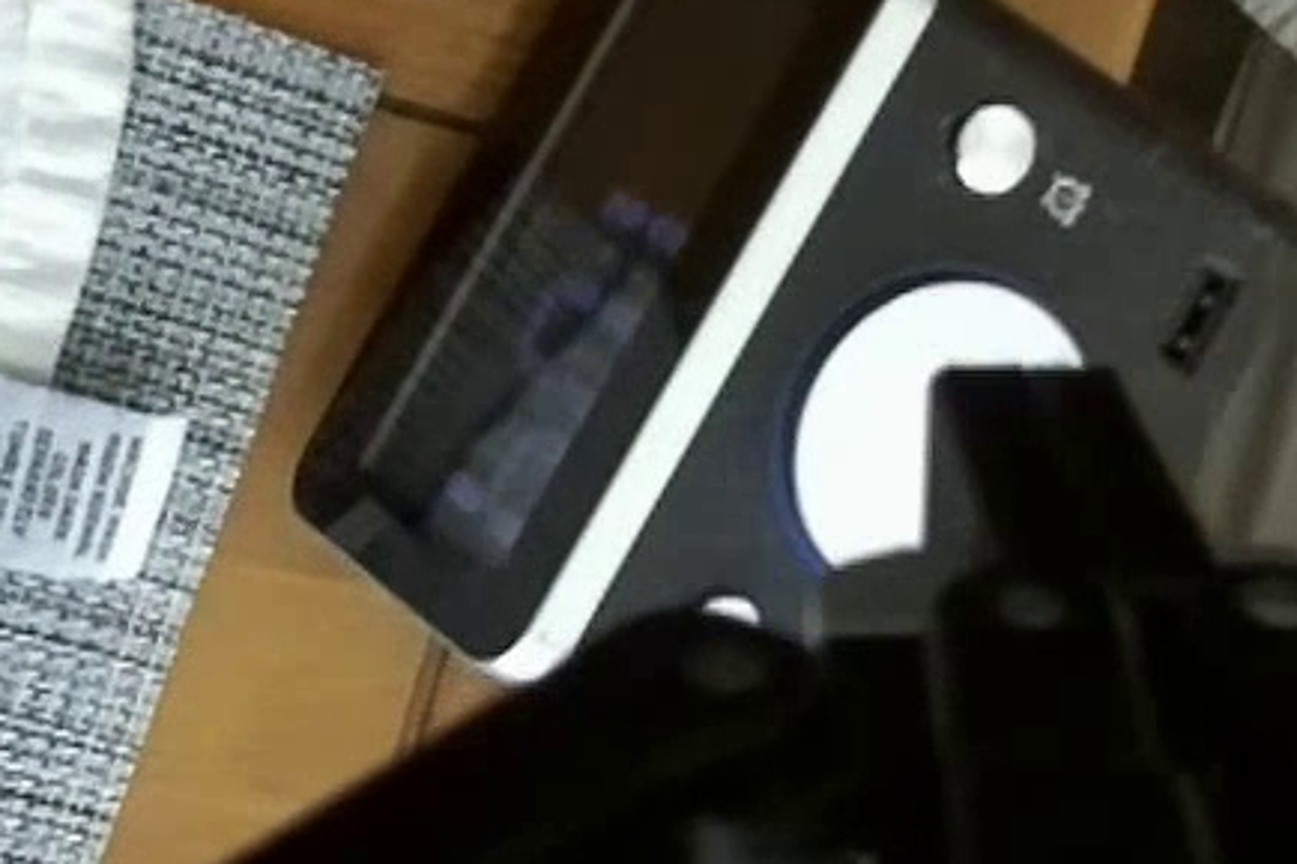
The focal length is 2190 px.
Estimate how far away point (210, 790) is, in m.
0.302
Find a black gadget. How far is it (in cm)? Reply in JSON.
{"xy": [811, 198], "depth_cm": 24.1}
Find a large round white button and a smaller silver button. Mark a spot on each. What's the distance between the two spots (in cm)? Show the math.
Large round white button: at (877, 482), depth ≈ 24.8 cm
Smaller silver button: at (996, 144), depth ≈ 24.8 cm
Difference in the image plane ≈ 4.1 cm
Depth difference = 24.8 − 24.8 = 0.0 cm
Total distance = √(difference in the image plane² + depth difference²) = √(4.1² + 0.0²) = 4.1 cm
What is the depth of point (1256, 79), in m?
0.683
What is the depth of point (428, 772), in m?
0.111
